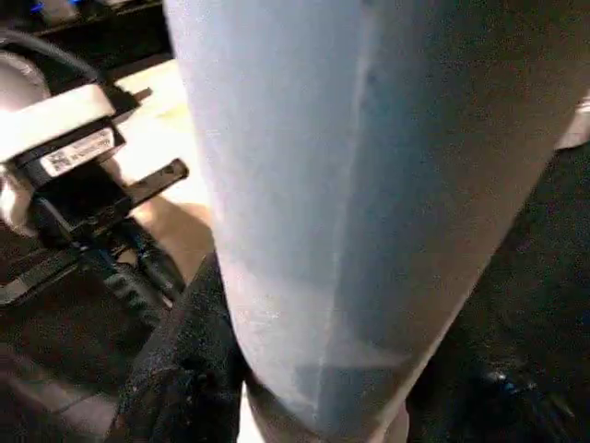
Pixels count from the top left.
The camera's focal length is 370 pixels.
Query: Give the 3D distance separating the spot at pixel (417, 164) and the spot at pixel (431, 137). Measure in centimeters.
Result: 0.3 centimeters
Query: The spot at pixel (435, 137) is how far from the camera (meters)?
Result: 0.039 meters
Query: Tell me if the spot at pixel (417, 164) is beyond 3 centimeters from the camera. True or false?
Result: True
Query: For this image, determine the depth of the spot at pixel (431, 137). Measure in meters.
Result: 0.039 meters
